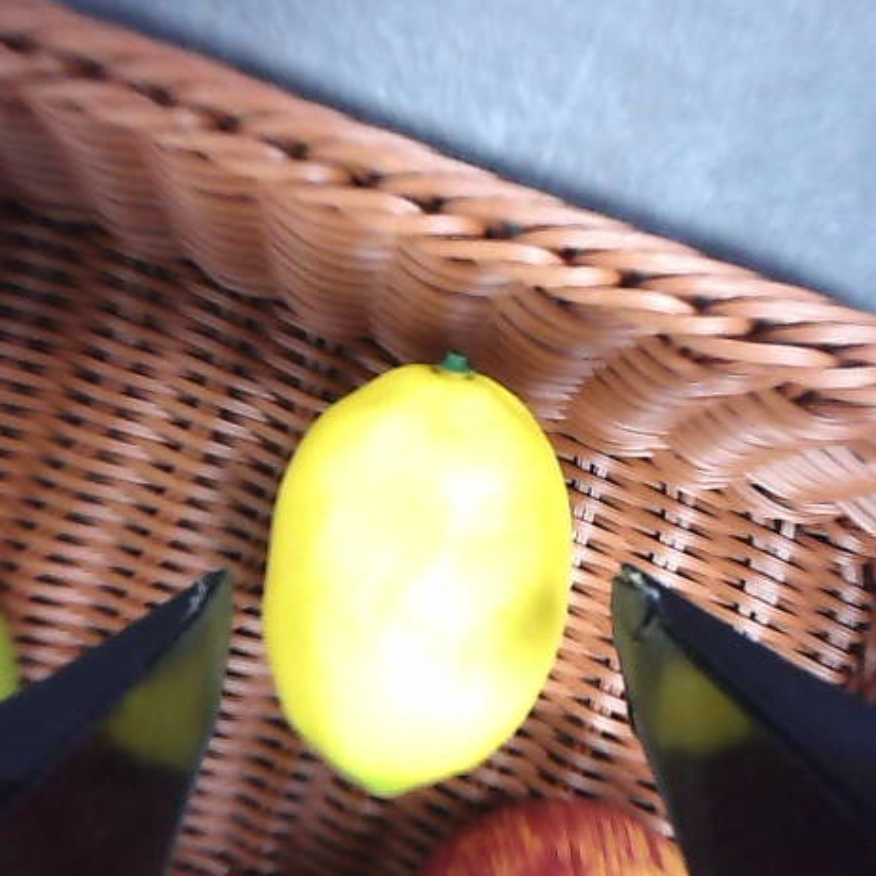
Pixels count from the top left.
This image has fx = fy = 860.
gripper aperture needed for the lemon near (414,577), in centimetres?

5

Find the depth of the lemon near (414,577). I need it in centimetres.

14

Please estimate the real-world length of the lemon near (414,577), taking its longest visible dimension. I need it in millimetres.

77

